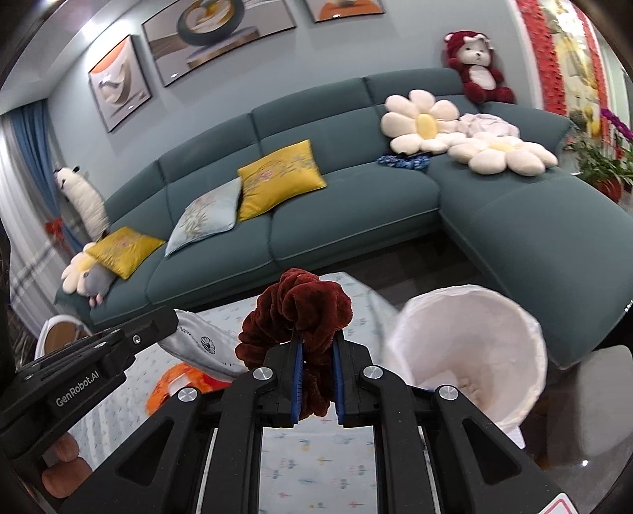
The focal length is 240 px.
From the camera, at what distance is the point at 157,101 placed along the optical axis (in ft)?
3.74

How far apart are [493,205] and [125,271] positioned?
1.73 m

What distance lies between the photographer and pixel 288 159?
3.679ft

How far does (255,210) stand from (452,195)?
2.728 feet

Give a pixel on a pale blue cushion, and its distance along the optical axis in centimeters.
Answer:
(206, 220), 104.8 centimeters

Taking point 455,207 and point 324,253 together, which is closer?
point 455,207

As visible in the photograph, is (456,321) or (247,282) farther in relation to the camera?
(247,282)

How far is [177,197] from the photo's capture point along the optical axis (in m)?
1.37

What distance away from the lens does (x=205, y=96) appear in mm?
1195

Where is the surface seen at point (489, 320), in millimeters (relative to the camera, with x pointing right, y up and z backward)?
(309, -99, -355)

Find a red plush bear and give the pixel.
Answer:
[476, 69]

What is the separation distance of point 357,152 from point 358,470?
1.34 meters

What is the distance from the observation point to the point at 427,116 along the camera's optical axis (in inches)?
43.60

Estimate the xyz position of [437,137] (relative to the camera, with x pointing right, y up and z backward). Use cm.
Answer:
(65.7, 70.7, -110.3)

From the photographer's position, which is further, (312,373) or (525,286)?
(525,286)

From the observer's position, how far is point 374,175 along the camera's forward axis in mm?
997

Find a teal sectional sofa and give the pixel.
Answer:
(356, 206)

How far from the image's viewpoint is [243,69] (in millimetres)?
1130

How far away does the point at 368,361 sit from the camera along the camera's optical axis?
8.8 centimetres

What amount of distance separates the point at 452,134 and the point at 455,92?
0.46 meters
